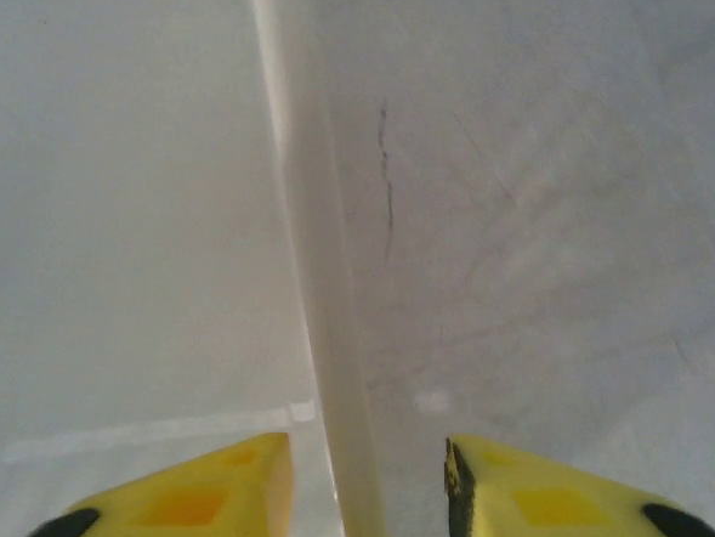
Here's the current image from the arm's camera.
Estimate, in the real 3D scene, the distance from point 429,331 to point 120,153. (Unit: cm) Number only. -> 10.1
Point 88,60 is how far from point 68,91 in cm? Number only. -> 1.0
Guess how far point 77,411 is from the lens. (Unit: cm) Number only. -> 14.4
